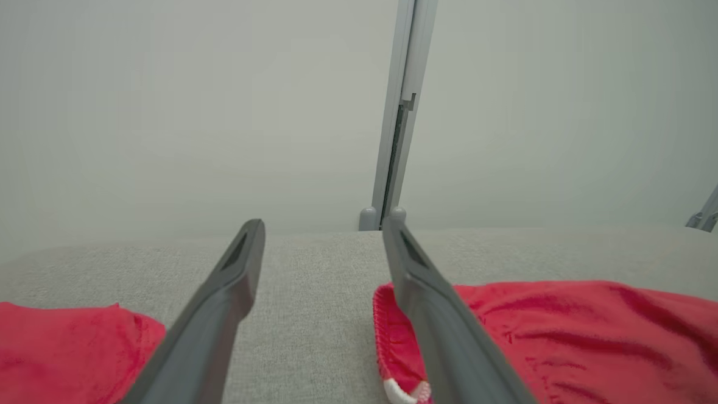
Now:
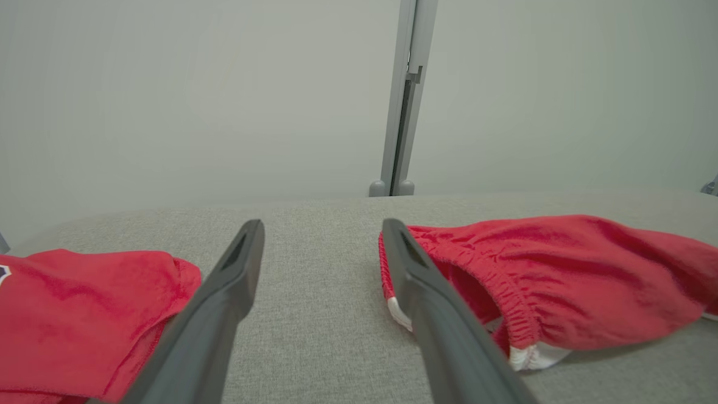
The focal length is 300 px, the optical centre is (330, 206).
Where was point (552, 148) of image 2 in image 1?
[544, 177]
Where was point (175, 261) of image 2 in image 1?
[136, 319]
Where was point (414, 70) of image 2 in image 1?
[407, 97]
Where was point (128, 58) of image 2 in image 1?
[108, 75]
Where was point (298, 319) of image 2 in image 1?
[278, 398]
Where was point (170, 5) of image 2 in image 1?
[155, 23]
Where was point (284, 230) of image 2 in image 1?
[267, 275]
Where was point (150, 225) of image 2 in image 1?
[116, 264]
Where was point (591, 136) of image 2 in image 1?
[583, 167]
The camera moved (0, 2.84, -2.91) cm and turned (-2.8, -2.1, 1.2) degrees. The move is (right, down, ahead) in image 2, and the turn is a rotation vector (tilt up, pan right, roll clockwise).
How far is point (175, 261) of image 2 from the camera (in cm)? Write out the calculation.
Match in image 1: (136, 319)
Lens distortion: small
Corrected for the turn = (136, 319) rotated by (2.8, 2.1, -1.2) degrees = (156, 304)
Parallax in y = 304 - 261 = 43 px
Pixels from centre = 304 - 206 = 98 px
Depth = (focal length · move down - pixels from centre · move ahead) / parallax = (300 · 2.84 - 98 · (-2.91)) / 43 = (852 - (-285.18)) / 43 = 1137.18 / 43 = 26.4 cm
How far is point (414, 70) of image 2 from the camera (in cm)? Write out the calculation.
Match in image 1: (407, 97)
Lens distortion: small
Corrected for the turn = (407, 97) rotated by (2.8, 2.1, -1.2) degrees = (418, 77)
Parallax in y = 77 - 70 = 7 px, too small to triangulate
Depth by eye ≈ 62.6 cm
